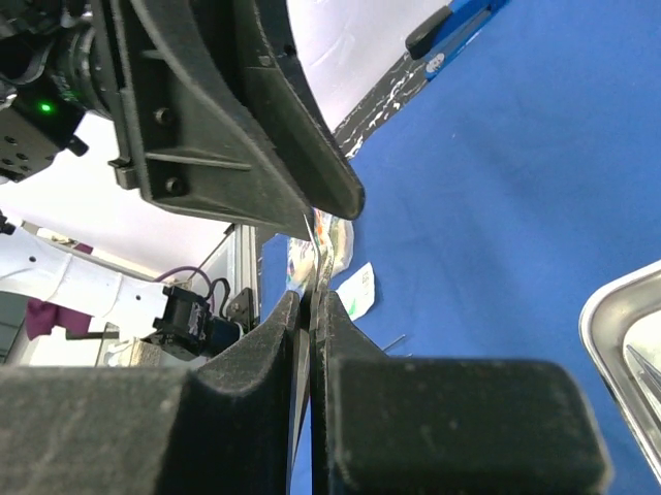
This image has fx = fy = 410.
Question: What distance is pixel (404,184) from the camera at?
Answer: 0.478 m.

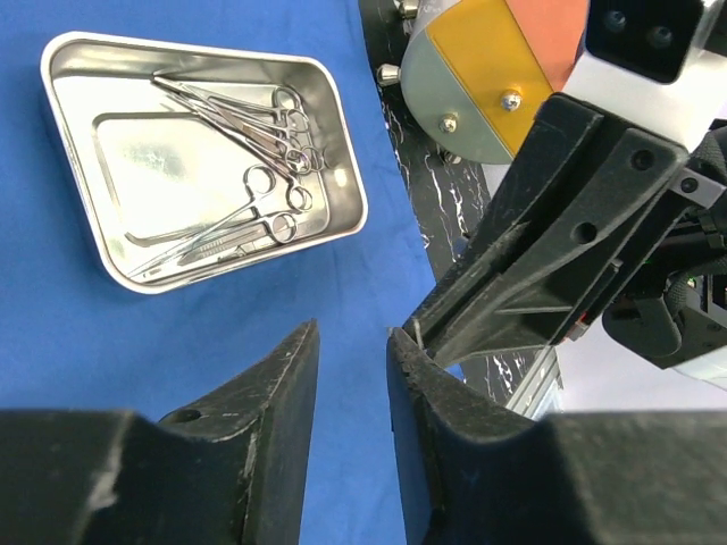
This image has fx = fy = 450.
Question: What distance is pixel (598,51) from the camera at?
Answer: 0.186 m.

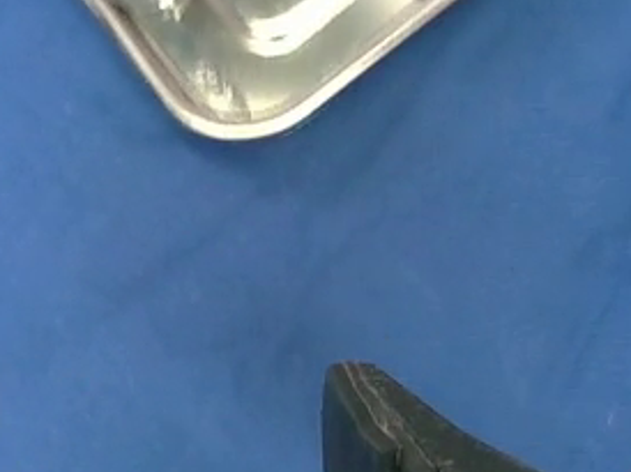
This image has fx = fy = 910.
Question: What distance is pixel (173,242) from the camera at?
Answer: 0.290 m.

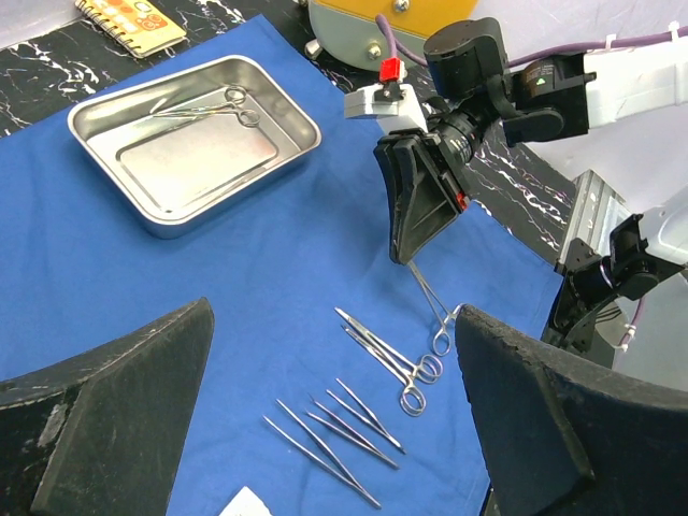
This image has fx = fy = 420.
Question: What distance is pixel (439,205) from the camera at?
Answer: 0.432 m.

